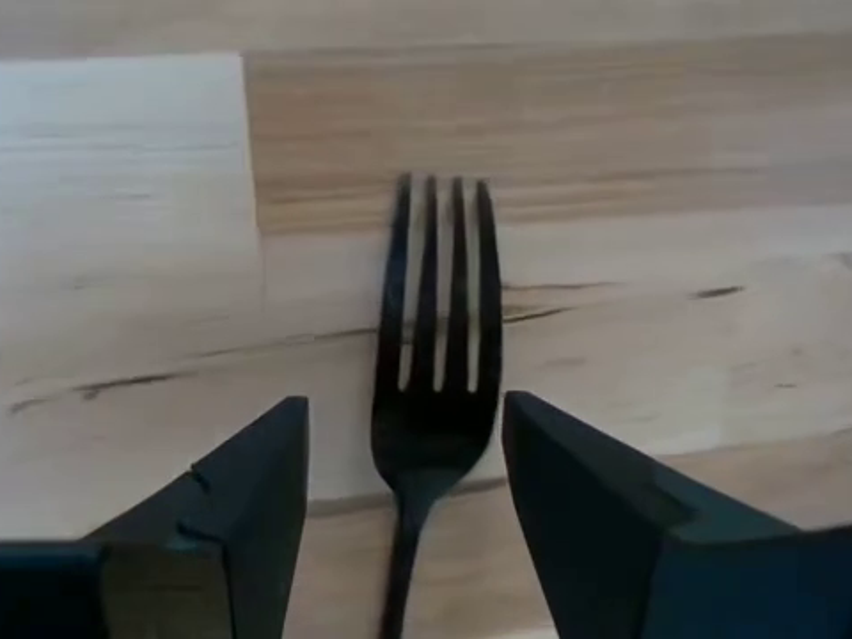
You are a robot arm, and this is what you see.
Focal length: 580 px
the black fork @ (x=430, y=384) depth along approach from the jaw tips:
0.8cm
the black fork @ (x=430, y=384) left/right from fingers:
0.5cm to the right
